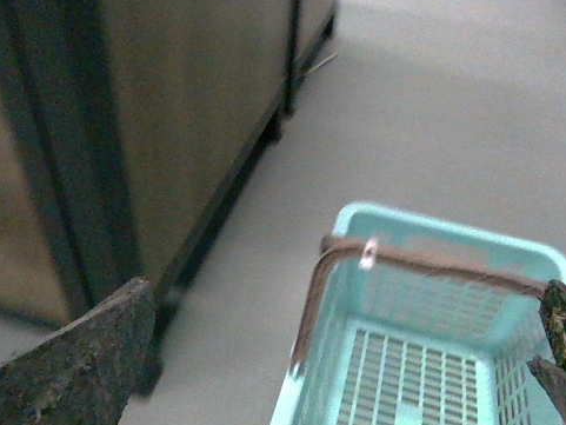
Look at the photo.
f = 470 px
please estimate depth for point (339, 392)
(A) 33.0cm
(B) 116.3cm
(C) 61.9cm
C
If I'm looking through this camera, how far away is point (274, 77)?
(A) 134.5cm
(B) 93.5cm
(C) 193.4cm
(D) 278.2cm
B
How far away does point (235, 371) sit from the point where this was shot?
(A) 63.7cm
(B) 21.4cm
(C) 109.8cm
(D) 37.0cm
A
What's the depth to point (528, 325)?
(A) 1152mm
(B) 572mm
B
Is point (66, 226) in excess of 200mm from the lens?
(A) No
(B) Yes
B
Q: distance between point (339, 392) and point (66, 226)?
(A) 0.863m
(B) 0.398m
B
